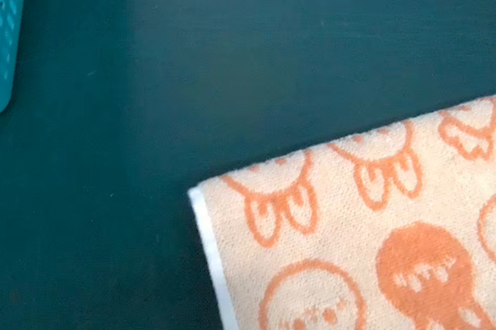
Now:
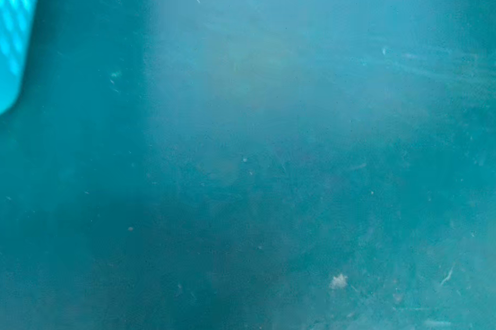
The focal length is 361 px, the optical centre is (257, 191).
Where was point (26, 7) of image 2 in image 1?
[11, 27]
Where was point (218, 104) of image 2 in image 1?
[180, 86]
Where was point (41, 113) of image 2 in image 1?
[32, 113]
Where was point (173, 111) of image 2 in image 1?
[142, 96]
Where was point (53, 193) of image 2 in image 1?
[46, 175]
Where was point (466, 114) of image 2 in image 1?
[403, 65]
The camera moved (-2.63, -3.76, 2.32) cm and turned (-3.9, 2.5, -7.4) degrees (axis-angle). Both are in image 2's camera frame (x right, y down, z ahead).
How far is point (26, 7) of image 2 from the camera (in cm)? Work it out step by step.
Match in image 1: (11, 27)
Lens distortion: small, but non-square pixels can throw off triangulation
Estimated depth: about 16.2 cm
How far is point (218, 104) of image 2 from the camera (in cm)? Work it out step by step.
Match in image 1: (180, 86)
Lens distortion: small, but non-square pixels can throw off triangulation
Estimated depth: about 18.8 cm
